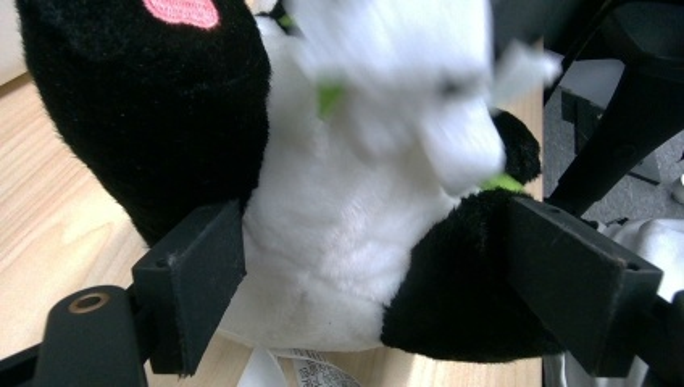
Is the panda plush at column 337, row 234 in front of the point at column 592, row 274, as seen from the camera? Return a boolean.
False
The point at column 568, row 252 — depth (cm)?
Around 6.8 centimeters.
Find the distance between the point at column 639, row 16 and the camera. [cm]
Around 32.6 centimeters.
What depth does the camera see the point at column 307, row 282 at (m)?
Around 0.106 meters.
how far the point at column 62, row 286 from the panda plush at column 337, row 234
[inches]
Around 5.9 inches.
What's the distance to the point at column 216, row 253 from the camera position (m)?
Around 0.077 meters.
